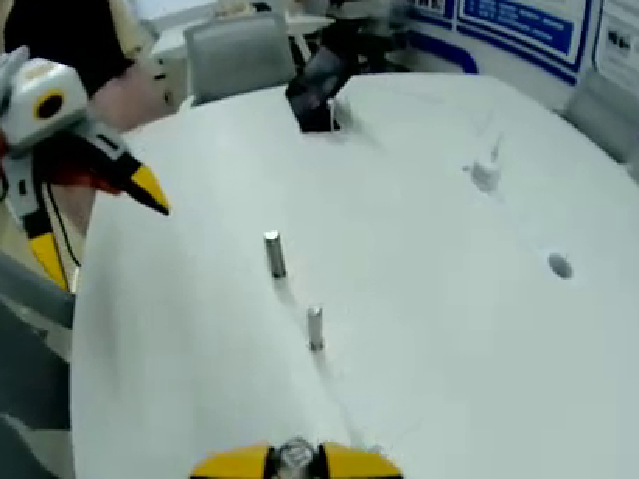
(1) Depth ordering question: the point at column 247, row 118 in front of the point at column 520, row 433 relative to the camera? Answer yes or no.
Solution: No.
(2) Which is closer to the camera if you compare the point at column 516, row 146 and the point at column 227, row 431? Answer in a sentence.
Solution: Comparing the point at column 516, row 146 and the point at column 227, row 431, the smaller distance from the camera belongs to the point at column 227, row 431.
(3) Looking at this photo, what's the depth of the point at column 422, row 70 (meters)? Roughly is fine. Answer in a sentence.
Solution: The camera's distance to the point at column 422, row 70 comes out to 2.84 meters.
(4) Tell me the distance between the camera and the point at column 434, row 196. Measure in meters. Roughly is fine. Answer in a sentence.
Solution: The point at column 434, row 196 appears at a camera distance of 0.43 meters.
